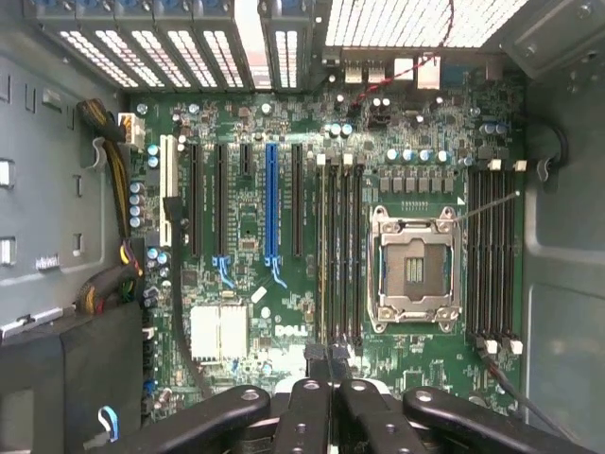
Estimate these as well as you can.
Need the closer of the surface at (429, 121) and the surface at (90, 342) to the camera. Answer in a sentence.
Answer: It's the surface at (90, 342).
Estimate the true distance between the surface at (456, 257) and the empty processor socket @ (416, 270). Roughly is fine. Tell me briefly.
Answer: approx 4 centimeters
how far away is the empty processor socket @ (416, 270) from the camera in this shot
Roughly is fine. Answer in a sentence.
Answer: I'd say 31 centimeters.
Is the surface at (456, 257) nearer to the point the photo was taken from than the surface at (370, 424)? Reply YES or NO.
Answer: NO.
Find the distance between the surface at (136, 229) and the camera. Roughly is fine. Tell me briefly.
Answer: Around 30 centimeters.
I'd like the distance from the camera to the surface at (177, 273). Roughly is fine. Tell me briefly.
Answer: Roughly 30 centimeters from the viewpoint.
